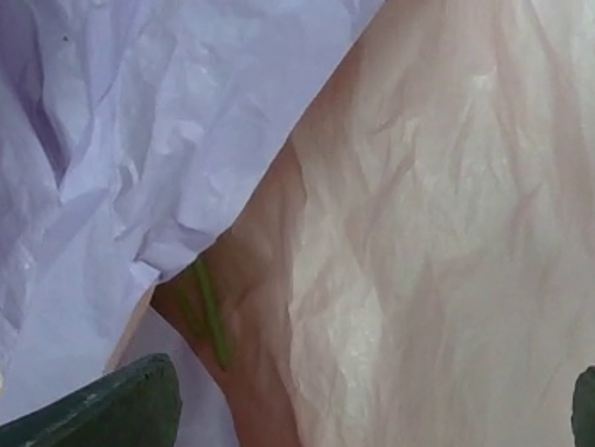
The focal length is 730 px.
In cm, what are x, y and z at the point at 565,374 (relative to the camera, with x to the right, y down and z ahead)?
(7.6, 4.3, 19.7)

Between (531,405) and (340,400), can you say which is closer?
(531,405)

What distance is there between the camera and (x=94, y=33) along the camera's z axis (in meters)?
0.286

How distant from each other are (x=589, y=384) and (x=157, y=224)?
0.133 metres

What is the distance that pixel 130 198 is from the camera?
0.221 meters

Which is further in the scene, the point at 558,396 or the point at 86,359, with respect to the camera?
the point at 86,359

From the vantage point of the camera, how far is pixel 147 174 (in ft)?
0.717

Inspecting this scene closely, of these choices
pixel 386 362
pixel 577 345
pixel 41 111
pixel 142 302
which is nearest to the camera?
pixel 577 345

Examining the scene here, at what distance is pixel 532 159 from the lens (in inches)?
7.97

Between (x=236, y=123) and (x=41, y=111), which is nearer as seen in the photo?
(x=236, y=123)

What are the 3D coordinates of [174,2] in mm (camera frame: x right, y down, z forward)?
(-33, -61, 216)

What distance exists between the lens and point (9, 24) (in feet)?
0.982

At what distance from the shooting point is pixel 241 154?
21.2 centimetres

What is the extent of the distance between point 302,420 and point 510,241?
11.1 cm

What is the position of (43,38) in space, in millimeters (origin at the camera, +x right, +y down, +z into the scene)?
(-96, -70, 303)

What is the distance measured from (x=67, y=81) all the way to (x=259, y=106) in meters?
0.118

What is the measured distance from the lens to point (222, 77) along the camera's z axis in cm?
21.3

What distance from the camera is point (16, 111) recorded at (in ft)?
0.967

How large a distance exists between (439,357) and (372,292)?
1.27 inches

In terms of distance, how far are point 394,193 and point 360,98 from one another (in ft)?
0.108

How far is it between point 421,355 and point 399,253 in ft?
0.112

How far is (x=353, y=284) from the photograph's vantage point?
250 mm

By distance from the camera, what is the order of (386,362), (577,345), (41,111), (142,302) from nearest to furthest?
(577,345), (142,302), (386,362), (41,111)
